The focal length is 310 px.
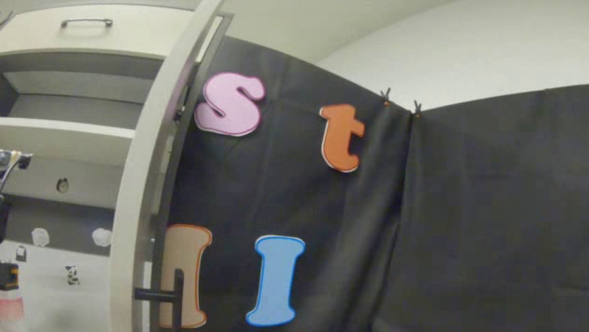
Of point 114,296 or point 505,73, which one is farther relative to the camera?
point 505,73

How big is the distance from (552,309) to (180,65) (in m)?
0.972

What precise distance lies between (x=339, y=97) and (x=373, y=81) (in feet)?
2.527

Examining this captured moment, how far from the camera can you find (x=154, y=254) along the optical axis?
1.218ft

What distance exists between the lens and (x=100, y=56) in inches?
16.93

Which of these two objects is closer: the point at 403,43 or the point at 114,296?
the point at 114,296

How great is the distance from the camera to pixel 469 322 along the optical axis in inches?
26.71

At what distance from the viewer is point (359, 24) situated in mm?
1982

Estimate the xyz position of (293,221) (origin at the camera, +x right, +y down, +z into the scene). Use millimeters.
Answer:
(-5, 193, 902)

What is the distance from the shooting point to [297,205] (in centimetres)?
92.3

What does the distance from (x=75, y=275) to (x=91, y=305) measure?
79 millimetres

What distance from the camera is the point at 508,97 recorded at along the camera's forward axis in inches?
36.03

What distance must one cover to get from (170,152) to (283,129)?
0.556m

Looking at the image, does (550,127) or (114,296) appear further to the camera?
(550,127)

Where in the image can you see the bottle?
(11,326)

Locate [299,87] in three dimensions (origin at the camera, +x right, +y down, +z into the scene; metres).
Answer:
(0.014, -0.315, 1.025)

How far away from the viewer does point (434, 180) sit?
1028mm

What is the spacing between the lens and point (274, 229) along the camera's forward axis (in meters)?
0.869
